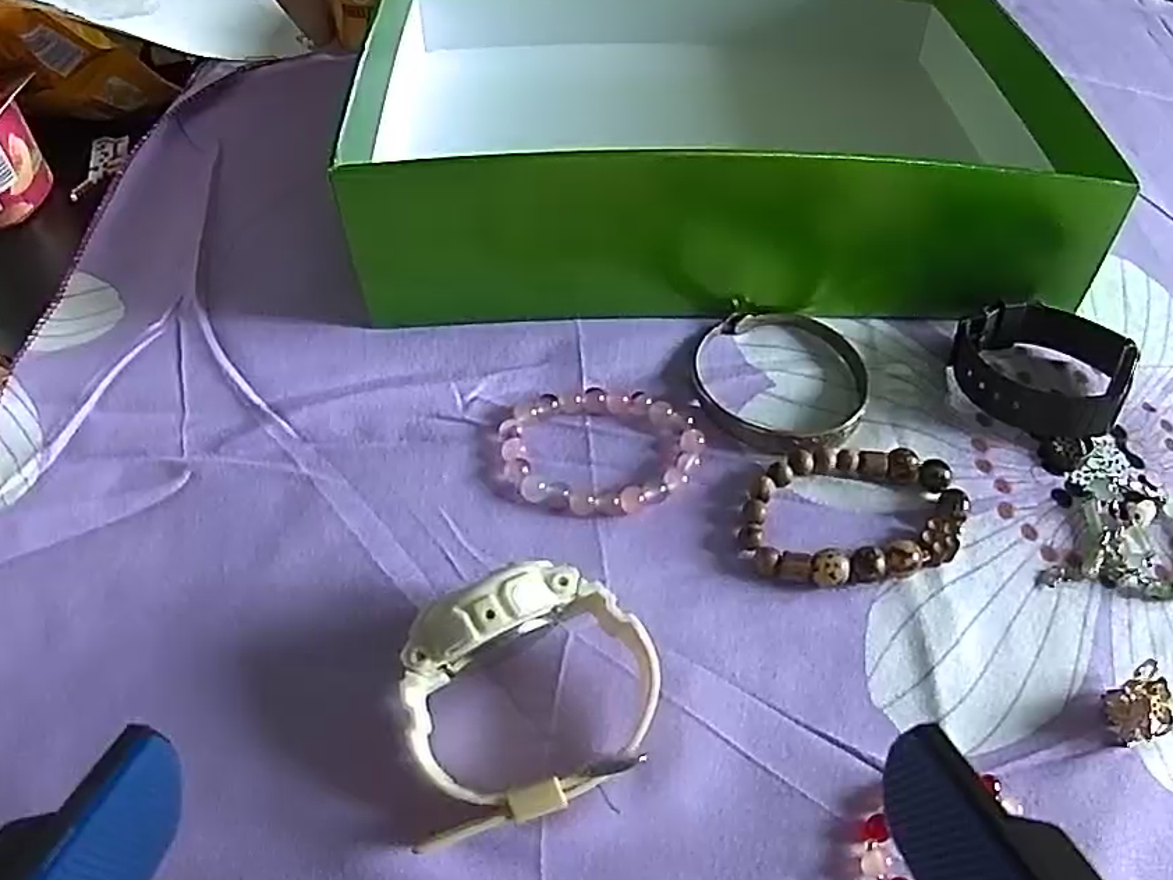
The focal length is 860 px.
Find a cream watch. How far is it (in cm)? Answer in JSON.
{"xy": [531, 592], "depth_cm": 20.0}
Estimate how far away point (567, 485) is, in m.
0.260
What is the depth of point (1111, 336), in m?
0.255
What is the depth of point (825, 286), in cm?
27.8
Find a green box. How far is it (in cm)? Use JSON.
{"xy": [585, 121], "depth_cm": 36.0}
